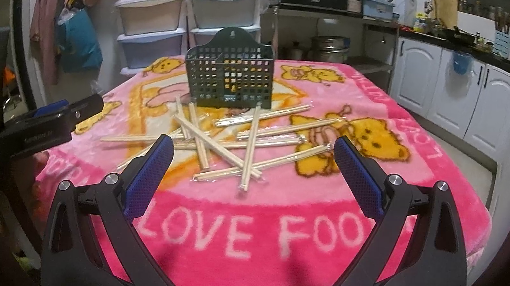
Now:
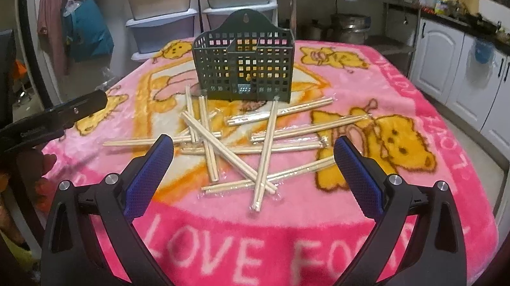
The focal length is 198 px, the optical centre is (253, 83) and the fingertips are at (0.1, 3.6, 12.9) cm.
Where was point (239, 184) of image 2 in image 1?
[228, 171]
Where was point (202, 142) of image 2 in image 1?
[194, 138]
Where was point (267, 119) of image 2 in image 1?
[250, 121]
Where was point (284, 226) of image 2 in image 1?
[270, 204]
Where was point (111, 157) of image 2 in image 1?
[107, 152]
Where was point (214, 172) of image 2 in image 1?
[205, 162]
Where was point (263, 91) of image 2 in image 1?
[246, 99]
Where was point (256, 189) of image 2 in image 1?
[243, 174]
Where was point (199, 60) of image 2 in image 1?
[190, 70]
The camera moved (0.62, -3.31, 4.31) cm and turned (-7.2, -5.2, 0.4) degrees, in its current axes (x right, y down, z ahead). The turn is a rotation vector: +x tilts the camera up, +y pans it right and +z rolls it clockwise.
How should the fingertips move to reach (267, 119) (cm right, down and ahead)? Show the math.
Same point in image 1: (250, 121)
Lens distortion: small
Corrected for the turn = (250, 121) rotated by (7.2, 5.2, -0.4) degrees = (268, 96)
Shift in y = 96 - 119 = -23 px
Pixels from centre = 96 - 83 = 13 px
Depth = (focal length * move down - pixels from centre * move ahead) / shift = (198 * (-3.31) - 13 * 4.31) / (-23) = (-655.38 - 56.03) / (-23) = -711.41 / (-23) = 30.9 cm
Right of the camera = (x - centre x) * depth / focal length = (267 - 253) * 30.9 / 198 = 2.2 cm
Down from the camera = (y - centre y) * depth / focal length = (119 - 83) * 30.9 / 198 = 5.6 cm
From the fingertips = (right, down, depth) - fingertips = (2.2, 5.6, 30.9) - (0.1, 3.6, 12.9) = (2.1, 2.0, 18.0) cm
Would closing now pinch that exact spot? no
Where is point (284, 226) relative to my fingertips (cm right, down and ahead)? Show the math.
Same point in image 1: (270, 204)
Lens distortion: too large to triangulate
Depth by eye: about 15.7 cm
Right of the camera: about 3.0 cm
Down from the camera: about 14.3 cm
From the fingertips = (right, down, depth) - fingertips = (3.0, 14.3, 15.7) - (0.1, 3.6, 12.9) = (2.9, 10.7, 2.8) cm
Would closing now pinch that exact spot? no
